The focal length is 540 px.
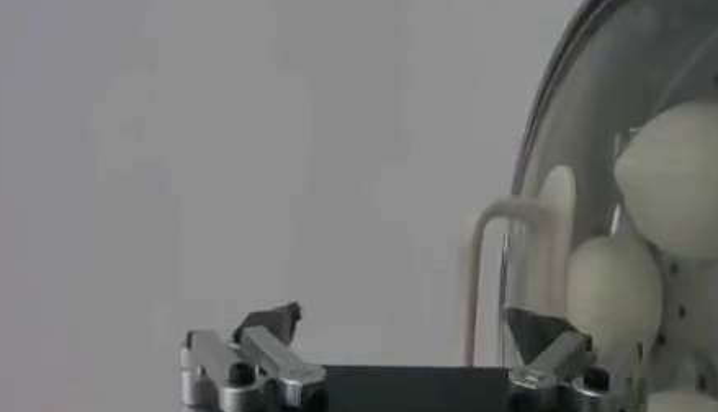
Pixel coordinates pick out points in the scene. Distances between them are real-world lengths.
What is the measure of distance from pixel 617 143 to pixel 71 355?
522 millimetres

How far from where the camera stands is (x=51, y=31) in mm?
533

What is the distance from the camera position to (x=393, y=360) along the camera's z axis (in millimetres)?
538

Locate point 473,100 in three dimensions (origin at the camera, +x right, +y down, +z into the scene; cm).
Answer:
(11.7, -10.7, 53.8)

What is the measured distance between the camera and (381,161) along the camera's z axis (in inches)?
21.28

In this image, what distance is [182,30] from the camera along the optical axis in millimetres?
531

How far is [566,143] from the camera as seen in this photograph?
0.322 meters

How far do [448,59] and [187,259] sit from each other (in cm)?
32.8

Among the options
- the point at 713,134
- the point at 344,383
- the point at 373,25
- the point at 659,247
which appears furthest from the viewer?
the point at 373,25

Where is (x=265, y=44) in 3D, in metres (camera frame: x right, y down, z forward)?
(-0.092, -0.160, 0.531)

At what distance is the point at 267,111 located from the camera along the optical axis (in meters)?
0.533

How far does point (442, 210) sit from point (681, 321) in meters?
0.281

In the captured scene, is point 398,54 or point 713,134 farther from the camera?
point 398,54

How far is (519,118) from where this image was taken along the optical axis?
0.538 metres

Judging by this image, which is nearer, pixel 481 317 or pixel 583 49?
pixel 583 49

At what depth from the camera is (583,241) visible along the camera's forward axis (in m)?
0.338

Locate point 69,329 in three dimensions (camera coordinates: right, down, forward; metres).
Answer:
(-0.281, 0.119, 0.539)

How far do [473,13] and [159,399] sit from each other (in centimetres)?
49.4

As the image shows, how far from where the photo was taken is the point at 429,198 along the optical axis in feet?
1.771

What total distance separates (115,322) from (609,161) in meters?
0.469

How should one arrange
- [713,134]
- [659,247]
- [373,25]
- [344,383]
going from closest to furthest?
[344,383]
[713,134]
[659,247]
[373,25]

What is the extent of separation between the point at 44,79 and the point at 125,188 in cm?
13.4

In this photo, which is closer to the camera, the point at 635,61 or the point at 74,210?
the point at 635,61
